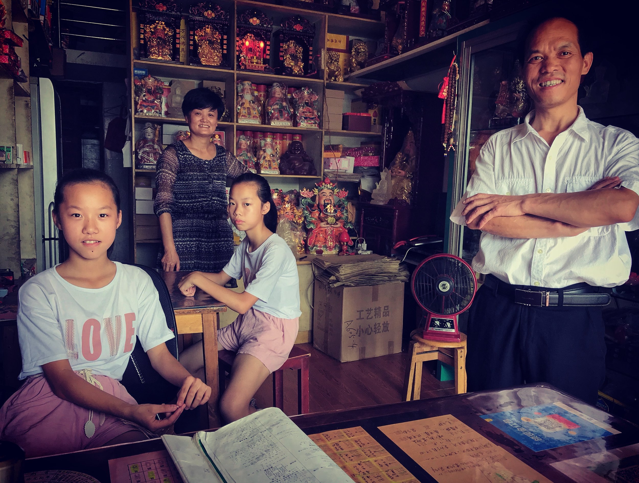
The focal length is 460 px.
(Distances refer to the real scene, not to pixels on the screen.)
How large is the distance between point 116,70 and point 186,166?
2892 millimetres

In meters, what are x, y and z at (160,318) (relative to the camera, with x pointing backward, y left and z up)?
(-1.35, 0.47, -0.23)

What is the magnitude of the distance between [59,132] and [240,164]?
154 centimetres

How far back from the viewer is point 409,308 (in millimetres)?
3500

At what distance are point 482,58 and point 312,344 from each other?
2258 millimetres

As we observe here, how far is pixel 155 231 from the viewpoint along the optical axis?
3395 millimetres

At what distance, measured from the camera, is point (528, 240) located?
136 cm

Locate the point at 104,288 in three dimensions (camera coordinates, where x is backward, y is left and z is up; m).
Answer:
(-1.24, 0.58, -0.13)

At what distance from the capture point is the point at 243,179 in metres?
1.82

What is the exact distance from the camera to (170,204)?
247 centimetres

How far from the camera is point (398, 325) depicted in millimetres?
3320

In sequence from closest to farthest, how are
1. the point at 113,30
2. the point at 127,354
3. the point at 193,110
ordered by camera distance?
the point at 127,354 < the point at 193,110 < the point at 113,30

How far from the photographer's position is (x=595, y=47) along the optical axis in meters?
2.06

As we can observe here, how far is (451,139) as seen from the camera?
262 cm

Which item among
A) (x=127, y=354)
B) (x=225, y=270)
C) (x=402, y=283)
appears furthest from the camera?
(x=402, y=283)

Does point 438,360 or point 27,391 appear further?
point 438,360

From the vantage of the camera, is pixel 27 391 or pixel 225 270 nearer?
pixel 27 391

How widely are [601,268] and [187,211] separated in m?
2.01

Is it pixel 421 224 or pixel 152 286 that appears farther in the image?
pixel 421 224

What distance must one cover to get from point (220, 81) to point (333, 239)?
5.04 feet

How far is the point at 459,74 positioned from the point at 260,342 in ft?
6.14

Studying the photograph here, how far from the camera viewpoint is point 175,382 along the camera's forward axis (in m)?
1.29

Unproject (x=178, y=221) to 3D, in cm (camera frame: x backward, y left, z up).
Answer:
(-256, 79, 11)
